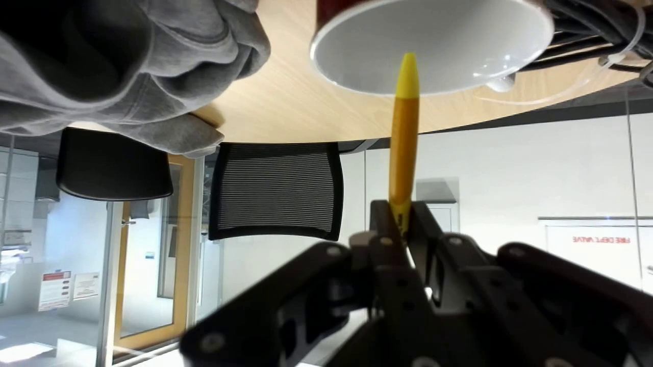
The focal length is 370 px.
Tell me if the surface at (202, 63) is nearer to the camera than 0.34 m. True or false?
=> True
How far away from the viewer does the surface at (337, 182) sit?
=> Around 1.356 m.
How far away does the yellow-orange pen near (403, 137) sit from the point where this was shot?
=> Roughly 0.151 m.
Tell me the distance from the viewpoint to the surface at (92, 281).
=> Its depth is about 3.520 m.
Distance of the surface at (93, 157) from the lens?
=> Looks like 1.346 m.
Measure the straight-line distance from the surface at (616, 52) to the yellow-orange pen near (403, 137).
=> I'd say 0.212 m.
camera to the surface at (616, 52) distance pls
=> I'd estimate 0.259 m.
